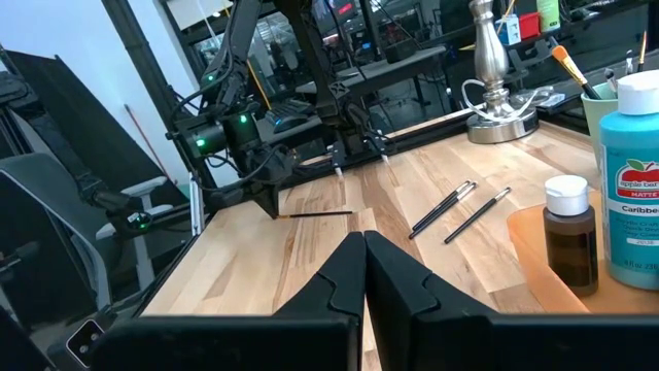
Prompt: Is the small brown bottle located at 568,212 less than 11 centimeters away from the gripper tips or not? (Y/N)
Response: N

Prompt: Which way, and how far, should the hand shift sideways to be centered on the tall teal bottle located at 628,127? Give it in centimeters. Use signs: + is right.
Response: +18.2

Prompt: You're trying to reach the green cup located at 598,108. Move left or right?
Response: right

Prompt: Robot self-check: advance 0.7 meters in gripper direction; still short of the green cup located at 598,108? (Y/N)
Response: N

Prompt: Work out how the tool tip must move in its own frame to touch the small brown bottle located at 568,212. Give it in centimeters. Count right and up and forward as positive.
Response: [+16.2, -5.0, +12.8]

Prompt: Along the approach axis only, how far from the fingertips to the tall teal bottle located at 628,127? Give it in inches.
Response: 4.8

